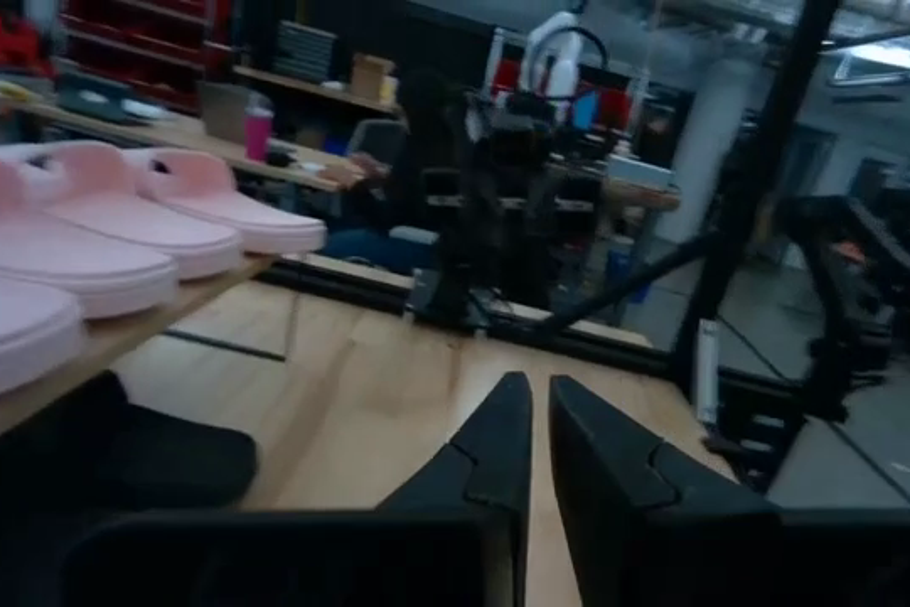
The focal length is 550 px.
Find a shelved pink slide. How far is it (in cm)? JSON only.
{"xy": [76, 171], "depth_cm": 41.4}
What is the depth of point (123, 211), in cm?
41.0
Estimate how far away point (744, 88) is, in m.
4.59
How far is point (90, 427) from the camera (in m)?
0.40
